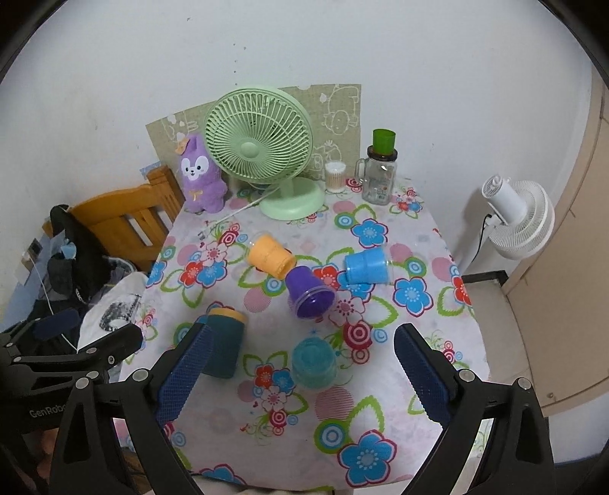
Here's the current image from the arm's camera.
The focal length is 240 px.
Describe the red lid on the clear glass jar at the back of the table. The lid on the clear jar is green, not red.
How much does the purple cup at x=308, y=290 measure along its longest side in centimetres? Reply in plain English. Taking its longest dimension, the purple cup at x=308, y=290 measures about 9.5 cm.
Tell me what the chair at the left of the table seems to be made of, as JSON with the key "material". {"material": "wood"}
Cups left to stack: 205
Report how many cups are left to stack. 205 cups
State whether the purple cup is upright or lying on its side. Lying on its side
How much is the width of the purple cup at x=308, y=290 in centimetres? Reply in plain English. The width of the purple cup at x=308, y=290 is 6.3 cm.
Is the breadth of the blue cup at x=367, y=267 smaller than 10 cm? yes
